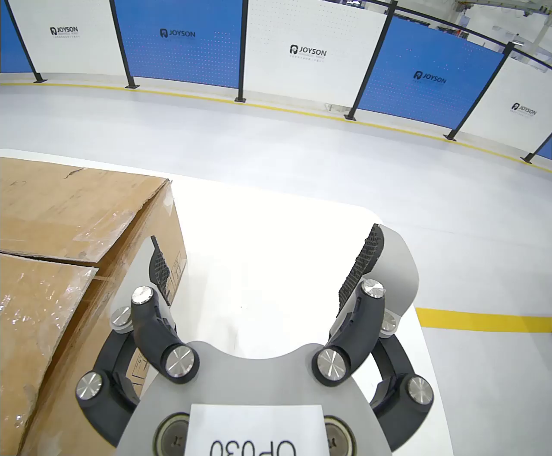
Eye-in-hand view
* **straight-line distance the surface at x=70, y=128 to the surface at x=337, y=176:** 2.3m
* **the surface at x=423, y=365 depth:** 0.3m
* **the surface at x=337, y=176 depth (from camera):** 1.7m
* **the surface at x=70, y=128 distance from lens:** 1.7m
